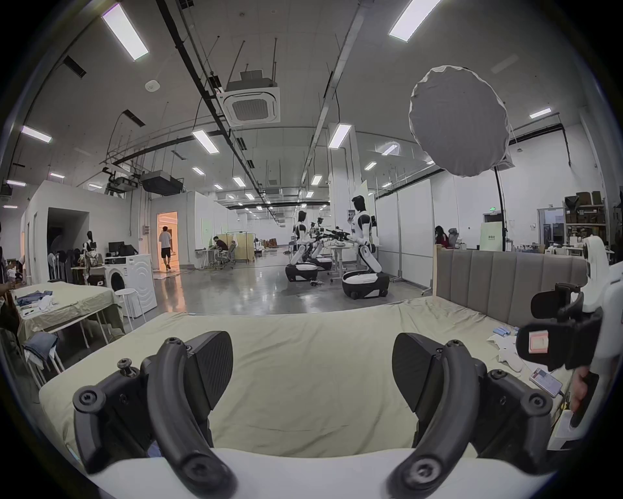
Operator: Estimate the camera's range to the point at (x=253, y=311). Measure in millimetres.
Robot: Approx. 2402 millimetres.
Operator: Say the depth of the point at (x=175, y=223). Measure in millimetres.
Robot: Approx. 6311 millimetres.
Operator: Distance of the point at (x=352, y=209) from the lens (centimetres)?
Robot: Approx. 626.7 centimetres.
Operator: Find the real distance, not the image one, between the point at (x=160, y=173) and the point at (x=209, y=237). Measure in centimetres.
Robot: Approx. 351.4 centimetres.
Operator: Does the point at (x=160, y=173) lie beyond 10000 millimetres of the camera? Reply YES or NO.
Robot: NO.
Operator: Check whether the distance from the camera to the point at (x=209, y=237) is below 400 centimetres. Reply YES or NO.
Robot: NO.
